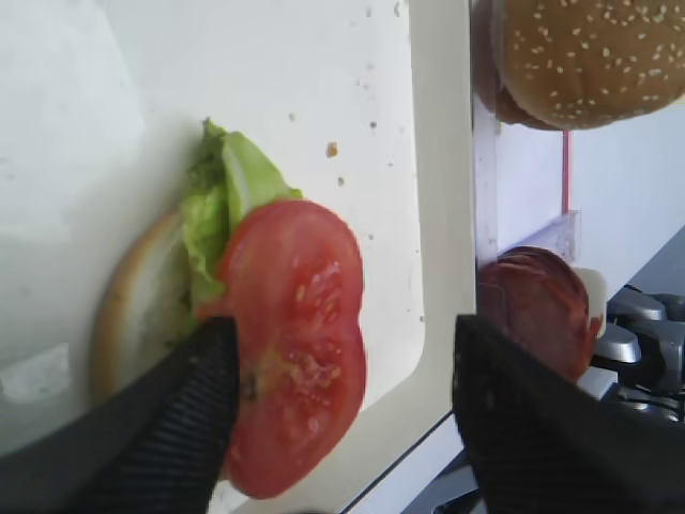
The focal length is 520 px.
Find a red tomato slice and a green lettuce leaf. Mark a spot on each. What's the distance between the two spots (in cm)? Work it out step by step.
Red tomato slice: at (291, 273), depth ~ 14.8 cm
Green lettuce leaf: at (233, 179), depth ~ 13.9 cm
Offset across the image ~ 2.9 cm
Depth offset = 14.8 - 13.9 = 0.9 cm
Straight-line distance = sqrt(offset across the image**2 + depth offset**2) = sqrt(2.9**2 + 0.9**2) = 3.0 cm
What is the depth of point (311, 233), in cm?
15.2
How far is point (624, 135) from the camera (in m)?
0.477
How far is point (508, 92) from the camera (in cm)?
23.3
